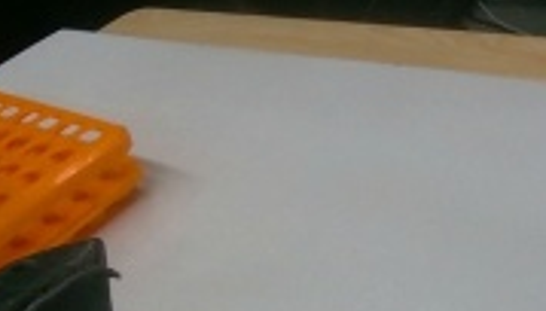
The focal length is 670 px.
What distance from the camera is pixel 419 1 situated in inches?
66.89

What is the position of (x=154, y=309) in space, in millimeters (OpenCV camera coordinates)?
(-59, 79, 342)

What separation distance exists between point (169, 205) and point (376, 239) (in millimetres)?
139

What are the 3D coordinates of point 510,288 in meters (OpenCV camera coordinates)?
(0.108, 0.060, 0.286)

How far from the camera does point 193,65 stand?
578mm

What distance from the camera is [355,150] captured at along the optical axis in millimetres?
411

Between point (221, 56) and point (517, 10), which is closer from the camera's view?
point (221, 56)

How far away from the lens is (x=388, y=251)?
328 mm

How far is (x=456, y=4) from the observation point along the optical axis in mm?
1883

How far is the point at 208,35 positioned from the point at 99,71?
11.4 centimetres

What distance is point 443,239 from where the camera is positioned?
1.067 ft

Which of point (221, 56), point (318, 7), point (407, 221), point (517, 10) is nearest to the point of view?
point (407, 221)

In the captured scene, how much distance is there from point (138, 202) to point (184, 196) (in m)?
0.03

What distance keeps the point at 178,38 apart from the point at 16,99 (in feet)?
0.75

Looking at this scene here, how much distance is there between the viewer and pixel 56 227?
0.39 metres

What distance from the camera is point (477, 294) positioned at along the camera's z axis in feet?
0.95

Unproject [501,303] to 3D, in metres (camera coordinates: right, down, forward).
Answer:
(0.102, 0.066, 0.281)

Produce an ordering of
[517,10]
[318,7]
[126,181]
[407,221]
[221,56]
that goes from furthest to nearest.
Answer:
[517,10]
[318,7]
[221,56]
[126,181]
[407,221]

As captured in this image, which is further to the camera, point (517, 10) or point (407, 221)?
point (517, 10)

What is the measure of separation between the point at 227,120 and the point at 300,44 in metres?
0.15

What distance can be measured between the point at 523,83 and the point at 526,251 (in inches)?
6.27

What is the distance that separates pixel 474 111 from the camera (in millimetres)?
412
